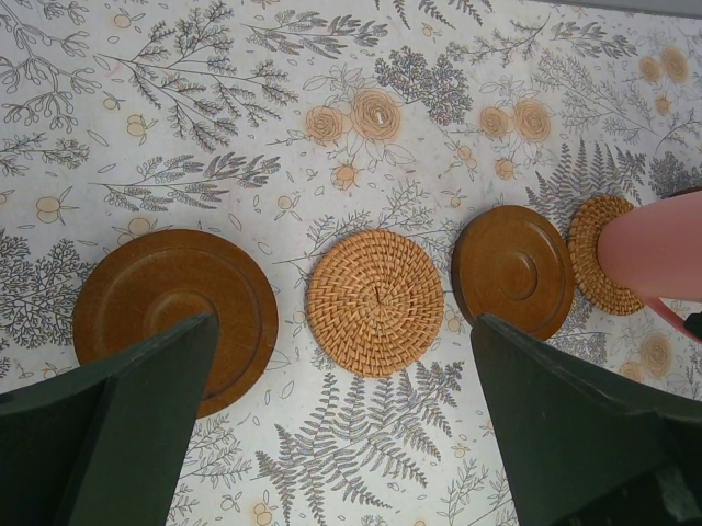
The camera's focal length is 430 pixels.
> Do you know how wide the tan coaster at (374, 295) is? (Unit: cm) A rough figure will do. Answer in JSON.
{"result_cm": 10}
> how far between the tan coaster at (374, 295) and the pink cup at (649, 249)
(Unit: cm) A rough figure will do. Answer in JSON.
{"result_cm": 21}
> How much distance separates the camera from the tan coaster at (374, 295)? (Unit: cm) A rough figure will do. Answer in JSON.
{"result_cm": 29}
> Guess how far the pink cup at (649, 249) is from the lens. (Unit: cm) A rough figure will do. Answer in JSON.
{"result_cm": 31}
